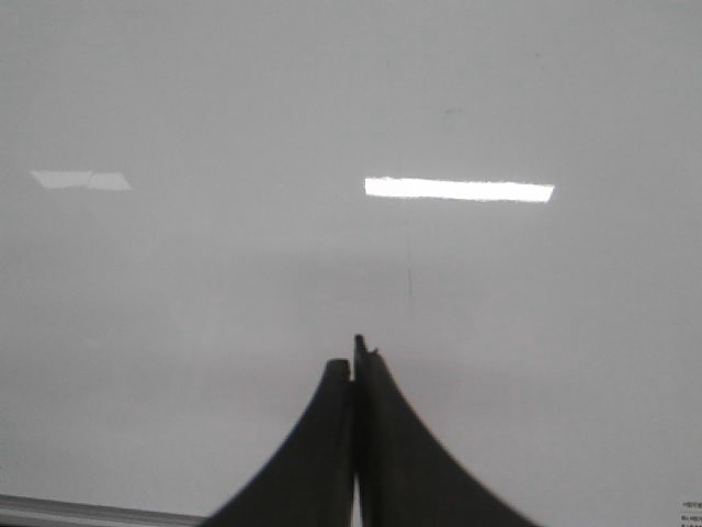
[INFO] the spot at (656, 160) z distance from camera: 287 millimeters
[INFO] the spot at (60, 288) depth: 330 millimeters
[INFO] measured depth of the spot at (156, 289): 322 millimeters
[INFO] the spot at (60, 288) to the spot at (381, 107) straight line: 220 millimeters
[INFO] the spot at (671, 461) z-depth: 286 millimeters
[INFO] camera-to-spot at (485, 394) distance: 297 millimeters
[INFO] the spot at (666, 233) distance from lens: 286 millimeters
